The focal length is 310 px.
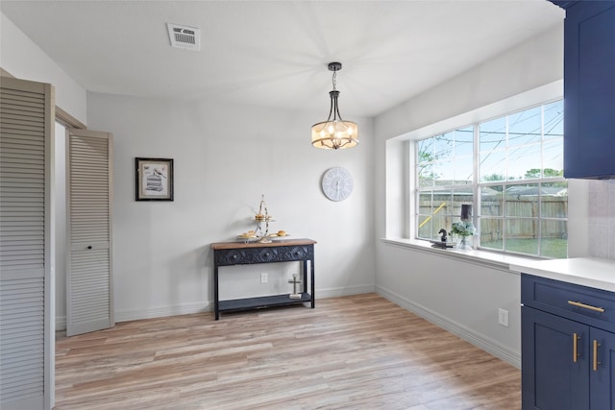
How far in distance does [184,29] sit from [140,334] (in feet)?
9.55

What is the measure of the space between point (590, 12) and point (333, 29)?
58.0 inches

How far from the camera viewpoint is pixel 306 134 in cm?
427

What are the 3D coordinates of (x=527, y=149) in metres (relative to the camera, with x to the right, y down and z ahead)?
(1.96, -0.50, 2.74)

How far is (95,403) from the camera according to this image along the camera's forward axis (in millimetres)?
2066

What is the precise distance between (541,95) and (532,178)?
2.25ft

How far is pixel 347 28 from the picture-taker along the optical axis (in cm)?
219

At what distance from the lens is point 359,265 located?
4543 mm

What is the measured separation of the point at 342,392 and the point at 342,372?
0.86ft

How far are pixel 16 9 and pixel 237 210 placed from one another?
259 centimetres

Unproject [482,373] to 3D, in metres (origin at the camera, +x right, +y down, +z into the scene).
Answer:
(1.36, 1.31, 2.38)

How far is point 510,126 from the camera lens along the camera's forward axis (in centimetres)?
292

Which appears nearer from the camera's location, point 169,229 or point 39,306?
point 39,306

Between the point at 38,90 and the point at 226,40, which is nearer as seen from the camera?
the point at 38,90

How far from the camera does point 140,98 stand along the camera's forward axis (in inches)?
143

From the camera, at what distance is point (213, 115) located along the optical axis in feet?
12.8

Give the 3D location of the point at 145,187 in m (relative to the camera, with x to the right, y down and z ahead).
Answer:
(-1.92, -0.20, 3.64)

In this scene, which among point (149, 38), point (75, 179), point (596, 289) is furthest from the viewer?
point (75, 179)

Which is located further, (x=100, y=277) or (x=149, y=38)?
(x=100, y=277)

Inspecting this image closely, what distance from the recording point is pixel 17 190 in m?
1.87

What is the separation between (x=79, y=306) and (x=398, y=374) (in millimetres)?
3148

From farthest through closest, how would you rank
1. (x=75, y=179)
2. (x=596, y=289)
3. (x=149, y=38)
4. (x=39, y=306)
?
(x=75, y=179)
(x=149, y=38)
(x=39, y=306)
(x=596, y=289)

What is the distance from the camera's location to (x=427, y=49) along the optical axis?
8.23 ft
